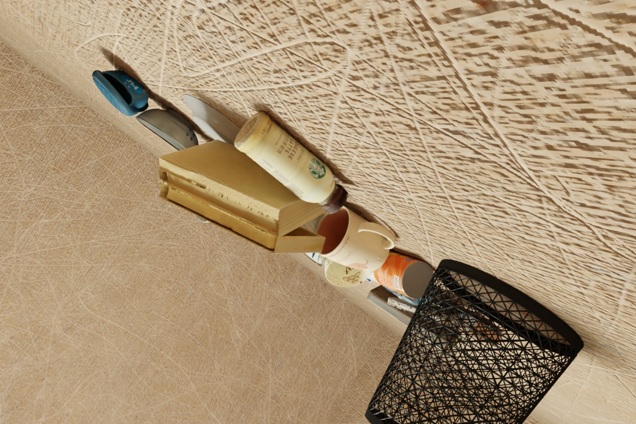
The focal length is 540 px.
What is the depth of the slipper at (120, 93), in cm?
106.0
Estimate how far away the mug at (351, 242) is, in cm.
85.2
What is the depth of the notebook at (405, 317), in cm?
120.7
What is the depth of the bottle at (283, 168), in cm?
70.0
